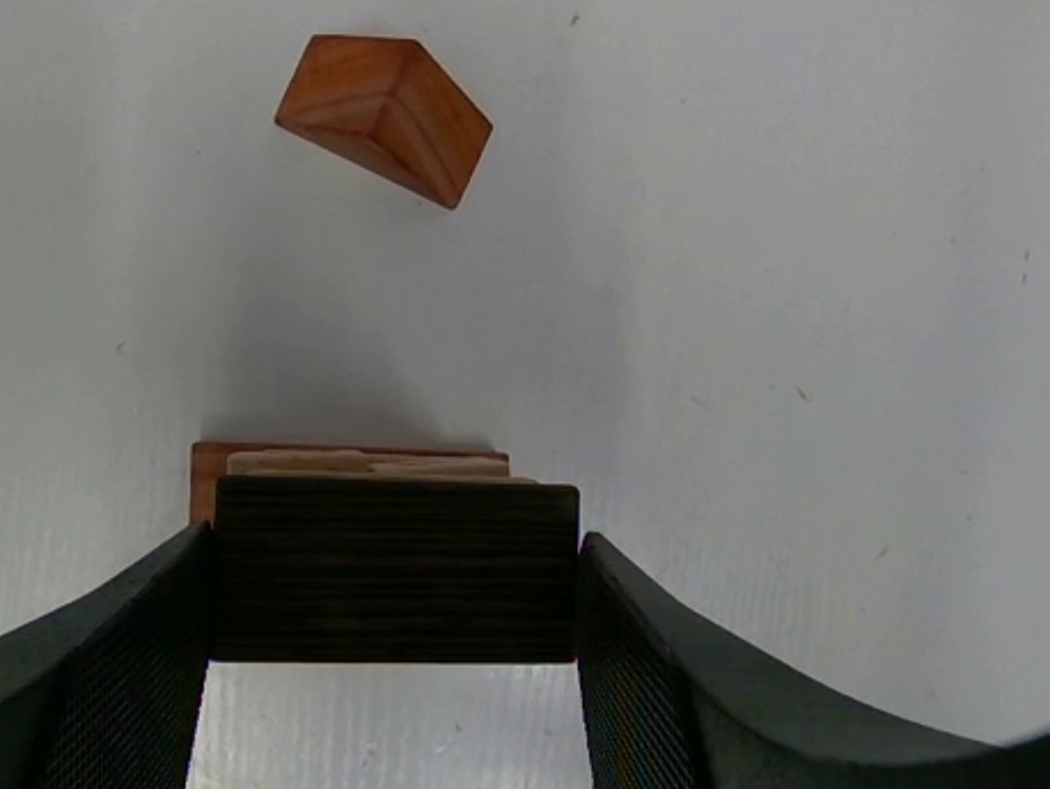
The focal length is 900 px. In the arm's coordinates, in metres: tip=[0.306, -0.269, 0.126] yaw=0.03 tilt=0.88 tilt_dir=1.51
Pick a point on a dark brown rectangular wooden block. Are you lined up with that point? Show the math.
Dark brown rectangular wooden block: at (345, 569)
Spot straight below the gripper: (394, 550)
Offset right in the picture ≈ -0.008 m
Offset up in the picture ≈ -0.003 m
Picture right, in the arm's axes = (cos(yaw), sin(yaw)) = (cos(0.03), sin(0.03)) = (1.000, 0.030)
Picture up, in the arm's axes = (-sin(yaw), cos(yaw)) = (-0.030, 1.000)
Move = offset right × picture right + offset up × picture up = -0.008 × (1.000, 0.030) + (-0.003) × (-0.030, 1.000) = (-0.008, -0.003) m
Goal = tip + move = (0.306, -0.269) + (-0.008, -0.003) = (0.298, -0.272) m
Length of the move = √((-0.008)² + (-0.003)²) = 0.009 m
Lined up (within 0.02 m)? 0.009 < 0.02, so yes
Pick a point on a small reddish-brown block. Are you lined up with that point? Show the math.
Small reddish-brown block: at (370, 99)
Spot straight below the gripper: (394, 550)
Offset right in the picture ≈ -0.002 m
Offset up in the picture ≈ 0.109 m
Picture right, in the arm's axes = (cos(yaw), sin(yaw)) = (cos(0.03), sin(0.03)) = (1.000, 0.030)
Picture up, in the arm's axes = (-sin(yaw), cos(yaw)) = (-0.030, 1.000)
Move = offset right × picture right + offset up × picture up = -0.002 × (1.000, 0.030) + 0.109 × (-0.030, 1.000) = (-0.005, 0.109) m
Goal = tip + move = (0.306, -0.269) + (-0.005, 0.109) = (0.301, -0.160) m
Length of the move = √((-0.005)² + 0.109²) = 0.109 m
Lined up (within 0.02 m)? 0.109 ≥ 0.02, so no
